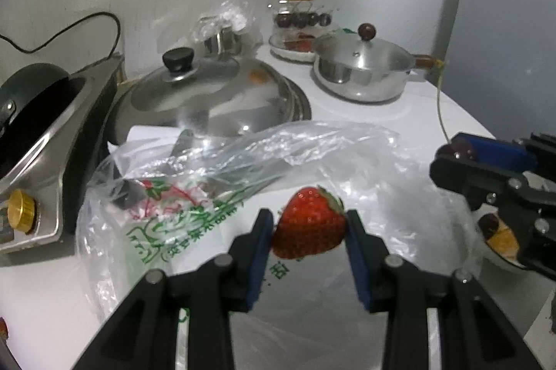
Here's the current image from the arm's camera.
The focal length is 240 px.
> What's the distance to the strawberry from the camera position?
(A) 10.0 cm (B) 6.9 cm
A
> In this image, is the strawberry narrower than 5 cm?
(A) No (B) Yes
B
